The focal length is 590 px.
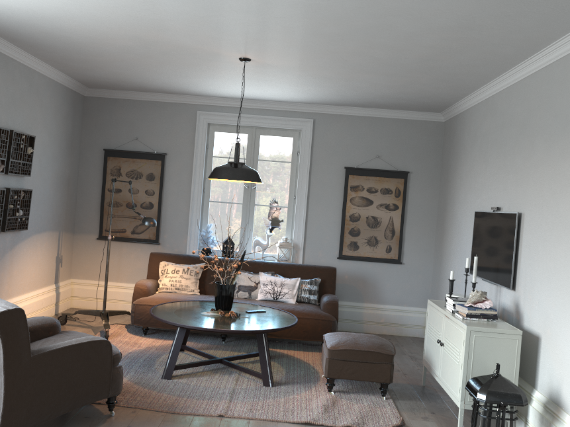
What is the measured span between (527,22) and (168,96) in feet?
15.1

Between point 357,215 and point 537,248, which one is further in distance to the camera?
point 357,215

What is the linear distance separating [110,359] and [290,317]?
190 centimetres

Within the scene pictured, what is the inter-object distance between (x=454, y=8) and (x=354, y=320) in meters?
4.49

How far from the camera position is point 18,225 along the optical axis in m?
5.66

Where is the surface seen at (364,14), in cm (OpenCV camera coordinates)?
(50, -127, 374)

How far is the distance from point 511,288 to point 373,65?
2.14 meters

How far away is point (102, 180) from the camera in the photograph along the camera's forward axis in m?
7.23

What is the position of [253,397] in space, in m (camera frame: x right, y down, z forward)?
(-0.24, 1.40, 4.46)

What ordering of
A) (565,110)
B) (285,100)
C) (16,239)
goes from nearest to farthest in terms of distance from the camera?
(565,110)
(16,239)
(285,100)

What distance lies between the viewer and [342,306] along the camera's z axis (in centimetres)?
723

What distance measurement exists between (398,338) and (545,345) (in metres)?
3.12

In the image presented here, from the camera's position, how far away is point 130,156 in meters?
7.22

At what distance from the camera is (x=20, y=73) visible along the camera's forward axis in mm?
5549

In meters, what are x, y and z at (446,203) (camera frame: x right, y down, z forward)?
(1.87, -0.12, 6.84)

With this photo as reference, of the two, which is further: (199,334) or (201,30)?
(199,334)

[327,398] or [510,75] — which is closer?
[327,398]

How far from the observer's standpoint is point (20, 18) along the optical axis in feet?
14.3

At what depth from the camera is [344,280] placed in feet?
23.8

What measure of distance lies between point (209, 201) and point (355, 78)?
2.59 m

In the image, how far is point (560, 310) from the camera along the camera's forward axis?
3.83 metres

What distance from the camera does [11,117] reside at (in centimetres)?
545

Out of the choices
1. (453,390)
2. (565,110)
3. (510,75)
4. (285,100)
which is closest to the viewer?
(565,110)
